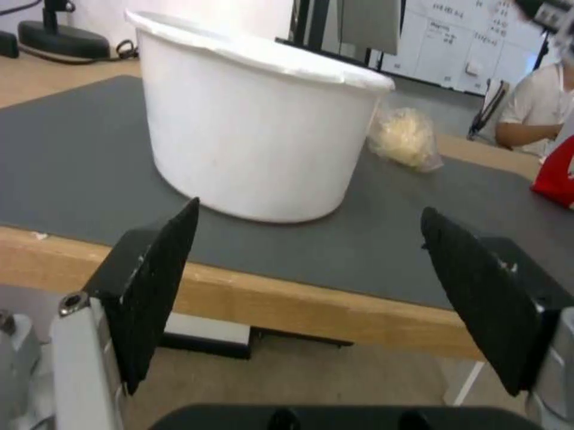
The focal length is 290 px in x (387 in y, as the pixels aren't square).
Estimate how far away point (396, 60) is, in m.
2.79
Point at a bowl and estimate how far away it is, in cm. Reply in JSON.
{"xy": [251, 125], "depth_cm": 18.3}
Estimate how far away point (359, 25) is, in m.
1.83
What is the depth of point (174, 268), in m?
0.11
